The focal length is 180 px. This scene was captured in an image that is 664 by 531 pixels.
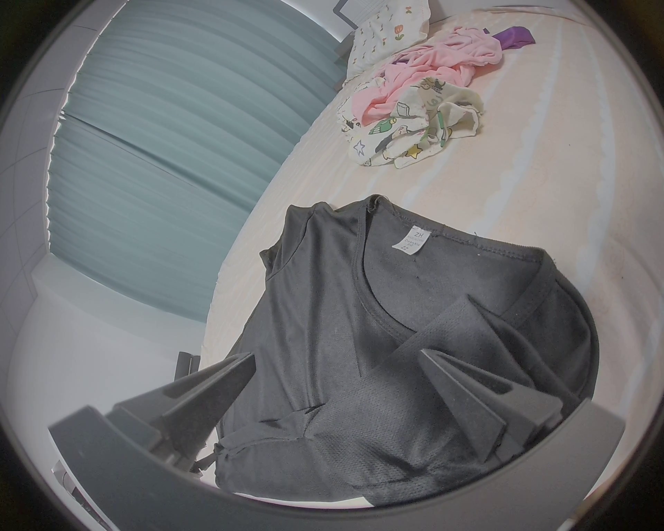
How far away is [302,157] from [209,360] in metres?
0.908

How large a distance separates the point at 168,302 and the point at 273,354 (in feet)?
8.087

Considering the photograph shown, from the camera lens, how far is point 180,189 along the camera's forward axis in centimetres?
114.4

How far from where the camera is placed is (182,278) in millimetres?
1631

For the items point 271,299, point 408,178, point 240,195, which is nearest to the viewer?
point 408,178

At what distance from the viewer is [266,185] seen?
1.389 metres

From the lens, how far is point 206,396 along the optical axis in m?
0.048

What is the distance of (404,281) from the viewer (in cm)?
14.1

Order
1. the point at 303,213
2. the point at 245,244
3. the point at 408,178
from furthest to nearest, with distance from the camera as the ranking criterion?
the point at 245,244, the point at 303,213, the point at 408,178

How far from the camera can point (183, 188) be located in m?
1.153

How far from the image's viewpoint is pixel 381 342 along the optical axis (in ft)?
0.418

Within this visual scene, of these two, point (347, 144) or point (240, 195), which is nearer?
point (347, 144)

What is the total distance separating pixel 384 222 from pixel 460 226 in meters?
0.077

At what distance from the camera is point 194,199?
123.7 centimetres

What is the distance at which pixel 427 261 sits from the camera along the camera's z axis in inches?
5.18

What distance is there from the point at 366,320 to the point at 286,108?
1.604 metres

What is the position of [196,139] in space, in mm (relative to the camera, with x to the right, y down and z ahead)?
(-1021, -953, 977)

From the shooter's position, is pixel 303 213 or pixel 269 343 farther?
pixel 303 213

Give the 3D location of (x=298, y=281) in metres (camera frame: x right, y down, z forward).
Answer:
(-0.048, 0.023, 0.259)

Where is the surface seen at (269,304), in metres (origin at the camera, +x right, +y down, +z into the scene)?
(-0.105, 0.066, 0.289)

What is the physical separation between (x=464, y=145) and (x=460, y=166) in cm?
3.2

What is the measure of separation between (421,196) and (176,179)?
1.760m

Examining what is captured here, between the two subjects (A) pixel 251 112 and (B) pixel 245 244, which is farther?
(A) pixel 251 112
